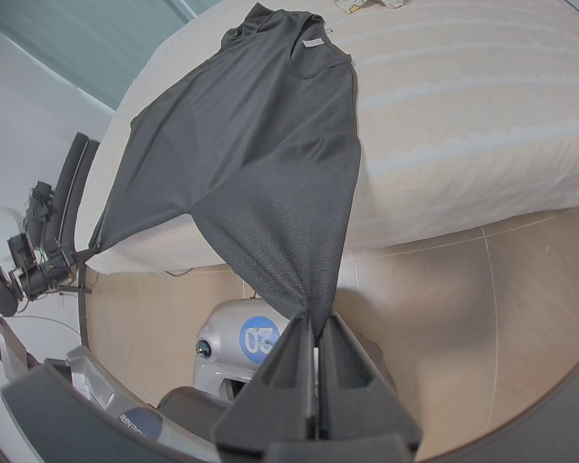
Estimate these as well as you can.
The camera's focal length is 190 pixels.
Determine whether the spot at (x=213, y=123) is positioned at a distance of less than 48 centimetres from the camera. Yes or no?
yes

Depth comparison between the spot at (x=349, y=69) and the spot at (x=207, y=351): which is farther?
the spot at (x=207, y=351)

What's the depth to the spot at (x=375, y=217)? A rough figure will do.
21 centimetres

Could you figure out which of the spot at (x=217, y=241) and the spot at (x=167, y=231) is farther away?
the spot at (x=167, y=231)

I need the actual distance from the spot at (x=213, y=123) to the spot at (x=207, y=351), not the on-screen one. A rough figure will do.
46 centimetres

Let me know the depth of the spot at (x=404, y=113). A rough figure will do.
16 centimetres

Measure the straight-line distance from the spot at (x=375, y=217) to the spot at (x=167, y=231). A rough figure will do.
30 centimetres

